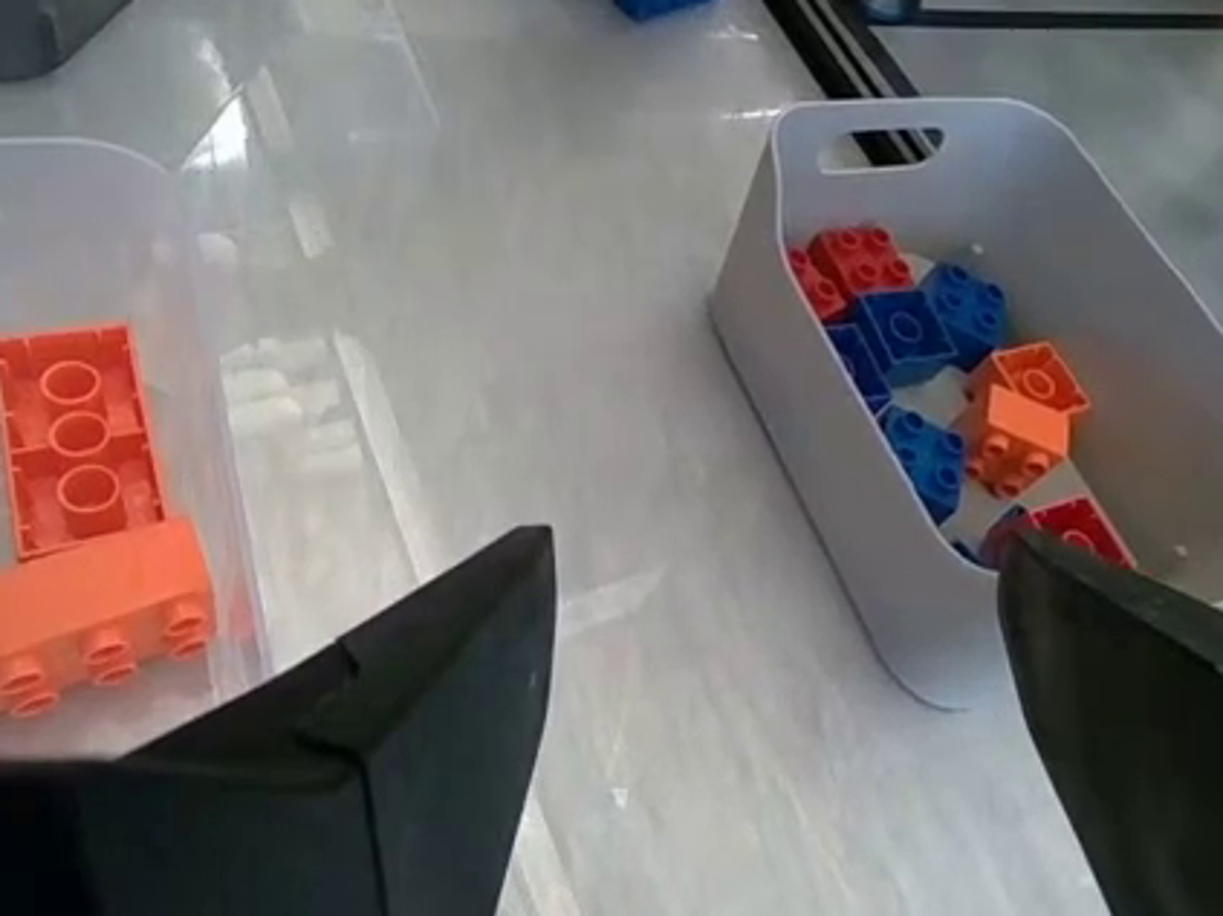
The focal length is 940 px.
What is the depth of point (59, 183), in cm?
22.1
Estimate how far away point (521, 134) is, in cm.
37.9
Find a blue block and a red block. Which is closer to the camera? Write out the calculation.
Blue block: at (903, 330), depth ≈ 35.2 cm
Red block: at (67, 379), depth ≈ 22.7 cm
Depths: 22.7 < 35.2
Answer: red block
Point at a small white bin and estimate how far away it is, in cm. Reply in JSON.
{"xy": [1218, 489], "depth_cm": 32.3}
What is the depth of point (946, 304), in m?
0.368
